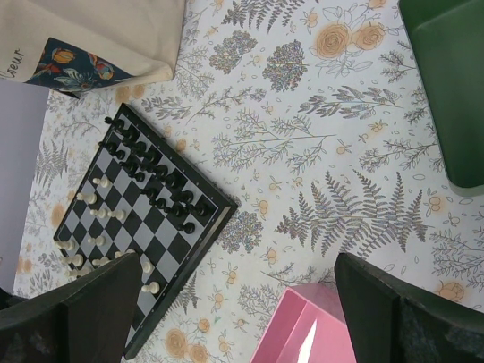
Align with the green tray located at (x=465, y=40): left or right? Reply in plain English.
Right, no doubt.
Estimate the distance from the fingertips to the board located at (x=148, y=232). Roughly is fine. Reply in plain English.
approx 15 inches
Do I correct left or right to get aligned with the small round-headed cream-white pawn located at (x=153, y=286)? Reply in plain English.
Left, no doubt.
